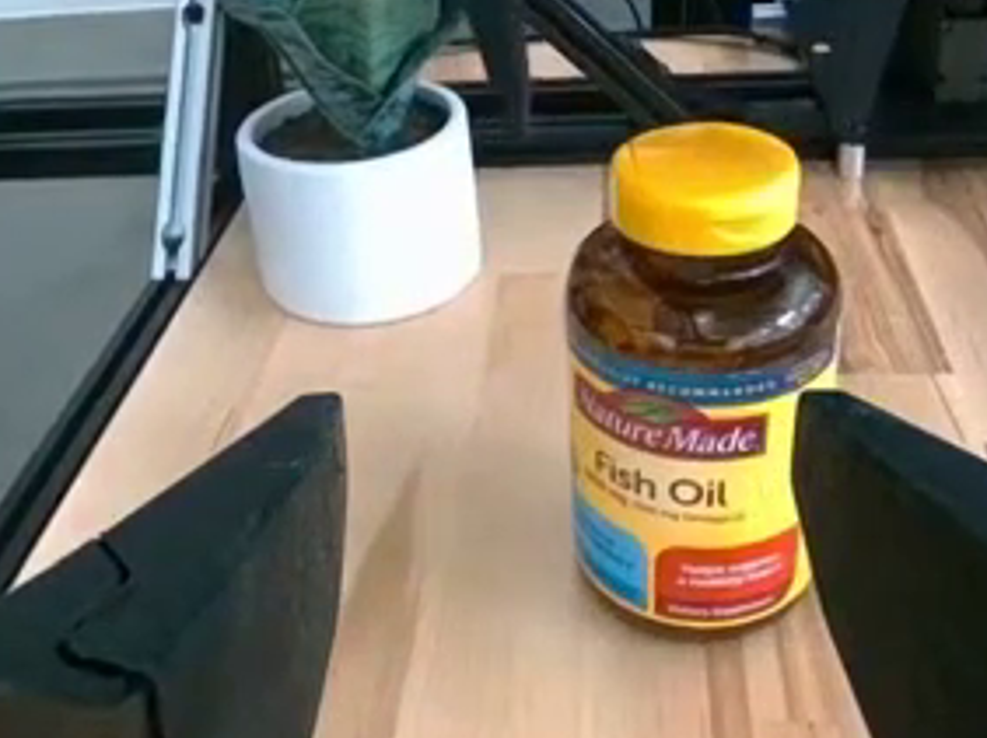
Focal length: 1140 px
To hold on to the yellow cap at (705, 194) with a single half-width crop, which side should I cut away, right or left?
left
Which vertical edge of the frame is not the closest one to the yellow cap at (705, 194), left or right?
left
